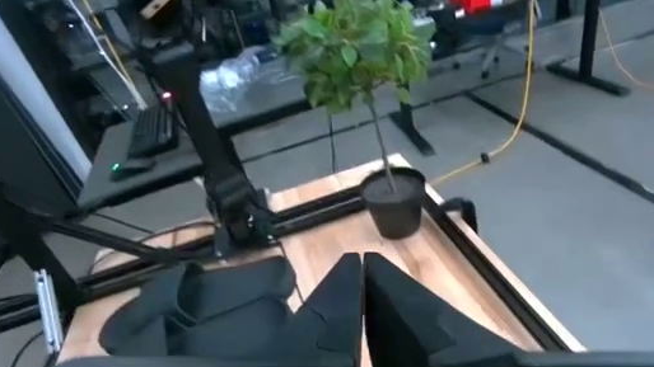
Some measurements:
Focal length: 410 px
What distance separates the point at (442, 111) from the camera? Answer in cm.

Approximately 332.7 cm.

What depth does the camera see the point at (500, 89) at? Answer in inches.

Around 134.9 in.

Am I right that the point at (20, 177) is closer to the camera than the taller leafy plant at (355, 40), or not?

No.

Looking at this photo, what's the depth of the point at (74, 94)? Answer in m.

3.719 m, roughly.

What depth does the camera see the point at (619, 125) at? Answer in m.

About 2.599 m from the camera.

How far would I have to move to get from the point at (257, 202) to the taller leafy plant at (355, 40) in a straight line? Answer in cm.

Roughly 39.8 cm.

